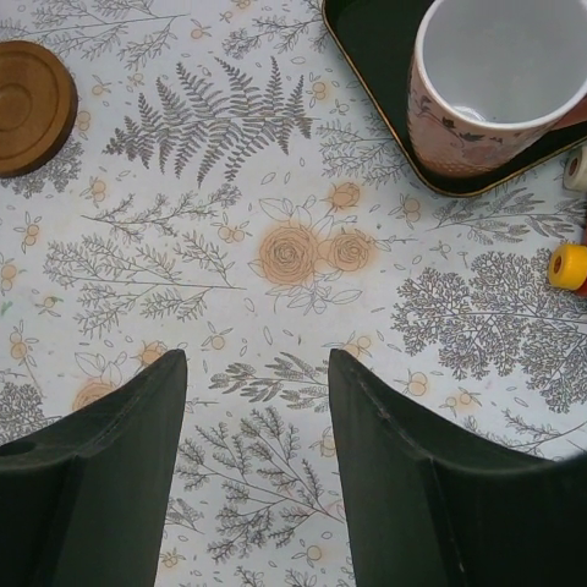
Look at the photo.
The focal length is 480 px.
Right or left: which way to slide the gripper toward the dark green tray seen at column 373, row 31?
Right

